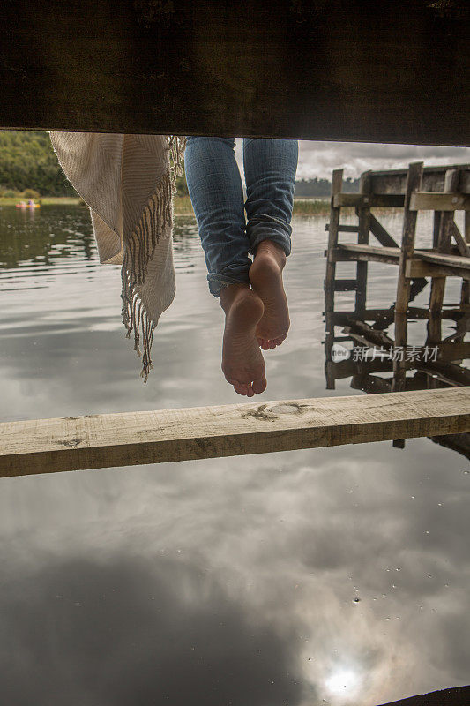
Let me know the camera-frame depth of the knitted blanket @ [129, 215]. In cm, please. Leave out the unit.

189.3

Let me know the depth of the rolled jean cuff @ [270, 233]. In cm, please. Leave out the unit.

187.8

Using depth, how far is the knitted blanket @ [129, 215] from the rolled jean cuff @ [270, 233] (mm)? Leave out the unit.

321

